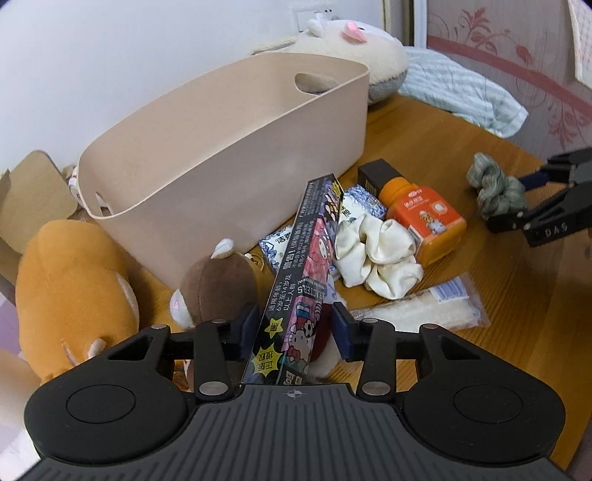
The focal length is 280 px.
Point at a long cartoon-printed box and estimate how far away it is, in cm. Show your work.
Pixel: (307, 251)
Endpoints: (276, 275), (326, 291)
Size in the image = sqrt((326 - 276)^2 + (291 - 275)^2) = 52 px
True size: about 2.9 cm
Distance = focal length * true size / size in the image = 280 * 2.9 / 52 = 15.6 cm
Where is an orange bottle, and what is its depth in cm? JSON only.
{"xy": [425, 218], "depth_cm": 20.8}
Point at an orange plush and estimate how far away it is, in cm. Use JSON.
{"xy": [70, 281], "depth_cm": 14.8}
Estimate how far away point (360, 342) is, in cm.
9.9
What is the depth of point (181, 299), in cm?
16.4
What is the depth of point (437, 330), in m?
0.088
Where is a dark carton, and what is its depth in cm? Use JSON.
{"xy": [377, 173], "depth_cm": 25.7}
